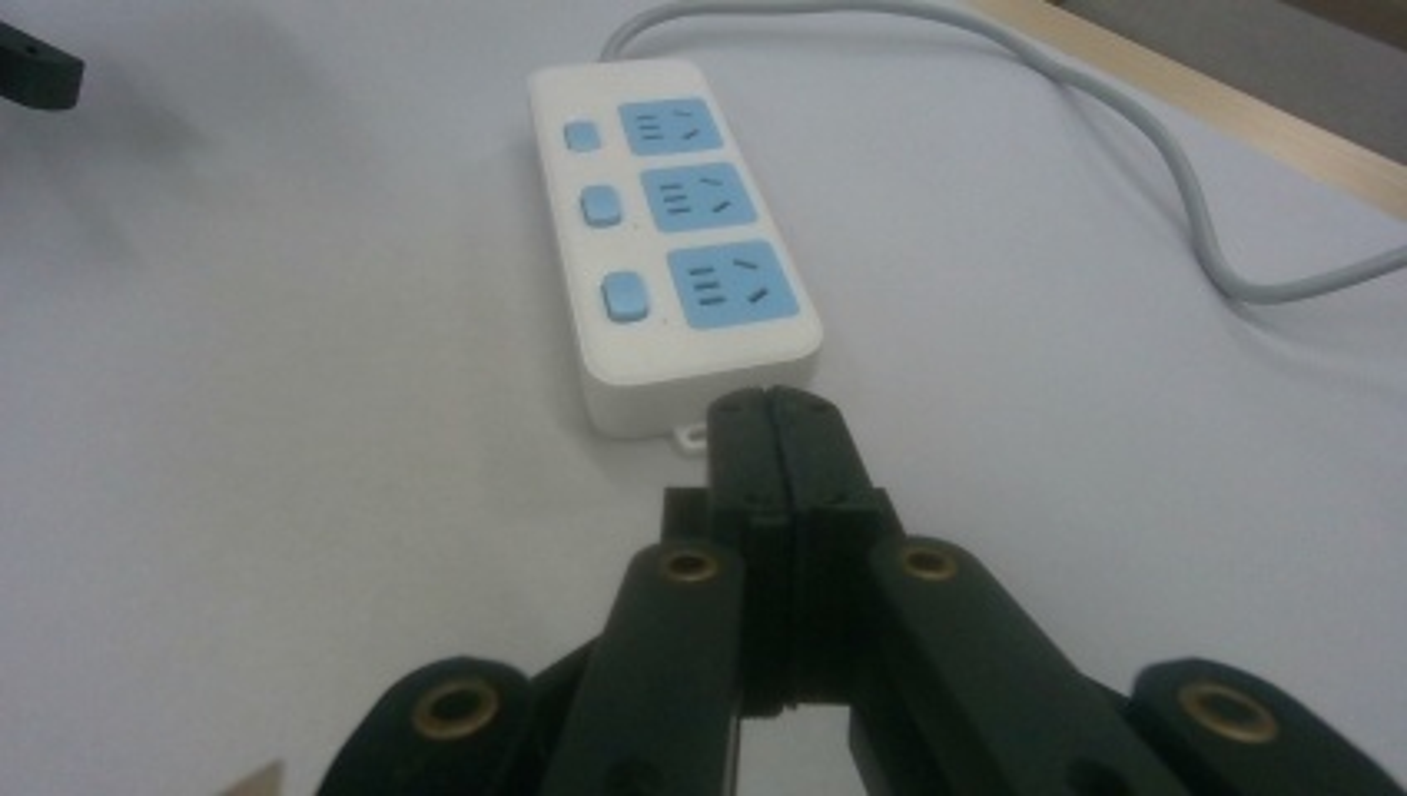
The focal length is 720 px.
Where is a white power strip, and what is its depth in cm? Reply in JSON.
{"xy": [695, 323], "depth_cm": 21.0}
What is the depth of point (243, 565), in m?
0.19
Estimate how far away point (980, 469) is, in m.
0.22
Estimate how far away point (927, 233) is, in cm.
28.7
